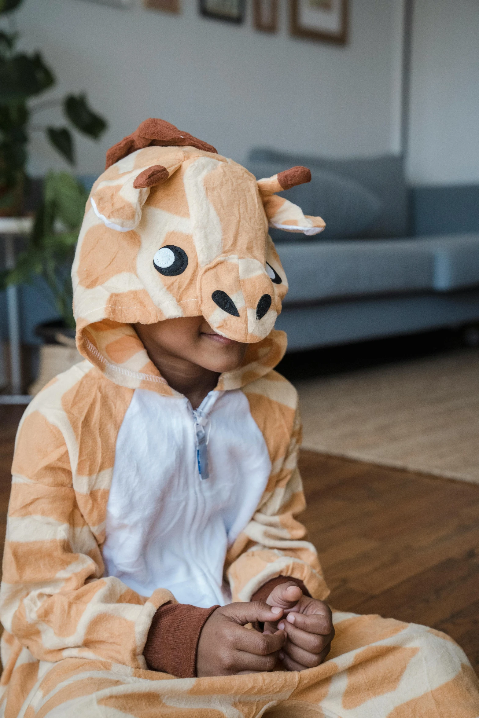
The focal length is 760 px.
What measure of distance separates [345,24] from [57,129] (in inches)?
74.6

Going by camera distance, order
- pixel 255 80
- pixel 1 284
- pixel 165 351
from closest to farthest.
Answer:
1. pixel 165 351
2. pixel 1 284
3. pixel 255 80

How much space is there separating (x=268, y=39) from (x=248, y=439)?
2.93 meters

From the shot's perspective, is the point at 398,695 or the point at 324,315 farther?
the point at 324,315

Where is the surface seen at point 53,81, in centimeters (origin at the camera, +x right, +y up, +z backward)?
(-55, 83, -226)

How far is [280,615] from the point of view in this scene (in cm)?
59

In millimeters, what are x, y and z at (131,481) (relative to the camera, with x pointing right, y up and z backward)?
(-93, -106, -660)

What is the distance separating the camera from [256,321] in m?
0.59

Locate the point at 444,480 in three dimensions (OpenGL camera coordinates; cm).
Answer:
(43, -25, -159)

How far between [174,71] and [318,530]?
2.15 meters

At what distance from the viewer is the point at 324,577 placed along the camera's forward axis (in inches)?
44.1

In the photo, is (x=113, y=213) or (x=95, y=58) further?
(x=95, y=58)

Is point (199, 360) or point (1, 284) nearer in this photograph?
point (199, 360)

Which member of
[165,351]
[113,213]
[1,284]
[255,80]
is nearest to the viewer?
[113,213]

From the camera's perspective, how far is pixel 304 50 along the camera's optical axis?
11.3 feet

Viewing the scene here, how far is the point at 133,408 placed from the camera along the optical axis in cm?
67

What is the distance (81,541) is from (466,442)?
134cm

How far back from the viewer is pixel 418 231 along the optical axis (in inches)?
142

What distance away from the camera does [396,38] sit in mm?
3922

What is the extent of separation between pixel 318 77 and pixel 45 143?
5.08 feet

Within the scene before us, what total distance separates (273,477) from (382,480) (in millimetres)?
886

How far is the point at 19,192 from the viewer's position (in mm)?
2264

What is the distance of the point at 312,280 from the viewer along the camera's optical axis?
2268 mm
